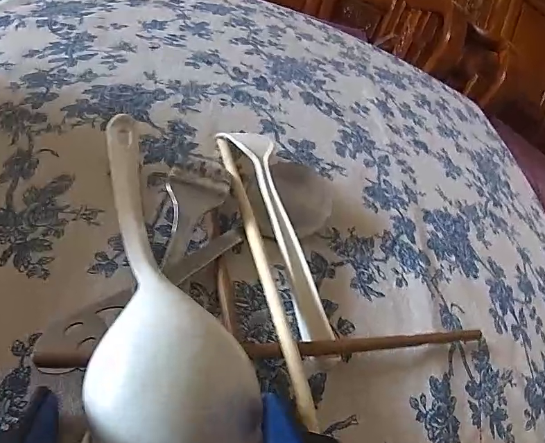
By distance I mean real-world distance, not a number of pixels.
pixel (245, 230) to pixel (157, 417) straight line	0.104 m
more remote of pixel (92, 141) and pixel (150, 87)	Pixel (150, 87)
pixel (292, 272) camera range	0.177 m
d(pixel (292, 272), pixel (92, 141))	0.122 m
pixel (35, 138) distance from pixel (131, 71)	0.109 m
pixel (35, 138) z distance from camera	0.194 m
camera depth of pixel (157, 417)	0.095 m
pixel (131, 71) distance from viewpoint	0.280 m
